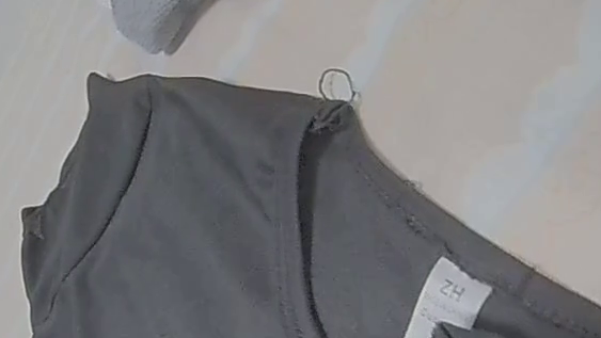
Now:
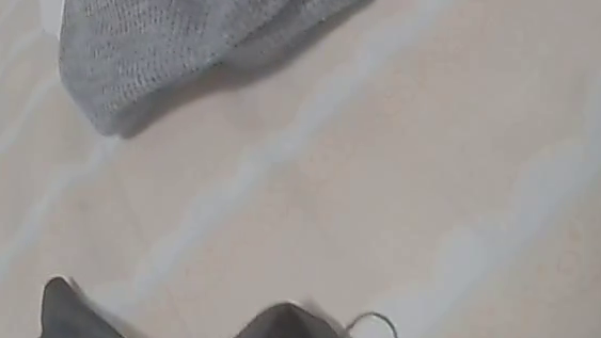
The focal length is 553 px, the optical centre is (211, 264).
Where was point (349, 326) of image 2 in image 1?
[319, 89]
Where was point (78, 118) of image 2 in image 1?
[134, 50]
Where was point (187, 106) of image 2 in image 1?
[206, 13]
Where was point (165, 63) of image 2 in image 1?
out of view
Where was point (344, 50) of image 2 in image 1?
out of view
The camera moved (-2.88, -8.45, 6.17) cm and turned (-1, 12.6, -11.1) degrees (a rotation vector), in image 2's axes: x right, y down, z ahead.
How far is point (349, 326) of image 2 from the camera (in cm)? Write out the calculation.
In image 1: (319, 89)
Lens distortion: small
Corrected for the turn = (319, 89) rotated by (1, -12.6, 11.1) degrees = (229, 95)
Disparity in y = 95 - 326 = -231 px
Pixels from centre = 95 - 264 = -169 px
Depth = (focal length * move down - pixels from centre * move ahead) / disparity = (553 * (-8.45) - (-169) * 6.17) / (-231) = (-4672.85 - (-1042.73)) / (-231) = -3630.12 / (-231) = 15.7 cm
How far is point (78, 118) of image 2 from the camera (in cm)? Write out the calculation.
In image 1: (134, 50)
Lens distortion: too large to triangulate
Depth by eye ~ 27.2 cm
